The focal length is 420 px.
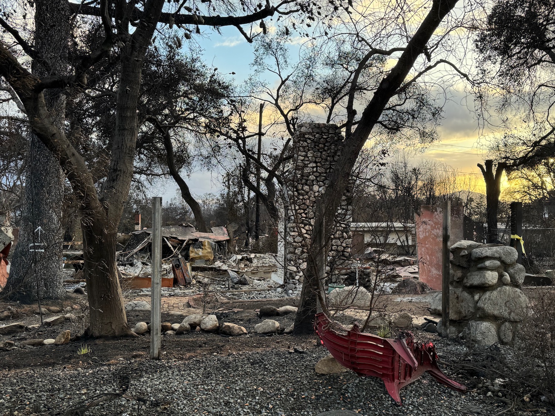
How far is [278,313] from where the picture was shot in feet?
28.7

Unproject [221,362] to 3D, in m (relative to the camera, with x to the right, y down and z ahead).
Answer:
(-0.67, 1.86, 5.04)

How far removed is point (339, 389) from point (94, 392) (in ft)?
7.91

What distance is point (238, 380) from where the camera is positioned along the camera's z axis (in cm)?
449

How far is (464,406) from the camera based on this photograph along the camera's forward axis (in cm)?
405

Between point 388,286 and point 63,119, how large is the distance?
33.7ft

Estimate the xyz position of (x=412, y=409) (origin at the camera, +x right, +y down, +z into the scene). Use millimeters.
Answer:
(1269, 1889, 3932)

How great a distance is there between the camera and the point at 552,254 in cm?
1357

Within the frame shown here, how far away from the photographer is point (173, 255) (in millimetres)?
16156

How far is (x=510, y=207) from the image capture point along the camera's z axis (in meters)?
14.1

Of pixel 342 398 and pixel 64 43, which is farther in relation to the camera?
pixel 64 43

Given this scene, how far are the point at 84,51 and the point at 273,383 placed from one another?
11295 millimetres

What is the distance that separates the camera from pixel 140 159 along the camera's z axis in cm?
1847

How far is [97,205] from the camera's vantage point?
5.80 meters

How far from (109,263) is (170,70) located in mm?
10564

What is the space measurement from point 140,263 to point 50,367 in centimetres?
1141

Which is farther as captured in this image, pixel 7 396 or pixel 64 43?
pixel 64 43

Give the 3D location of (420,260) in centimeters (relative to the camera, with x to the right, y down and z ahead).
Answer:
(391, 144, 1149)

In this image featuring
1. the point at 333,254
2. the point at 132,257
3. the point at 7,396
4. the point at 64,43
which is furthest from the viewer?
the point at 132,257

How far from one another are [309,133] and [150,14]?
730cm

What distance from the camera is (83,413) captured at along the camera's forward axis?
360cm

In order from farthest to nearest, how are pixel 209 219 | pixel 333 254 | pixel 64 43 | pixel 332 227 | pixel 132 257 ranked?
pixel 209 219
pixel 132 257
pixel 333 254
pixel 64 43
pixel 332 227

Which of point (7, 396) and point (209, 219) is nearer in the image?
point (7, 396)
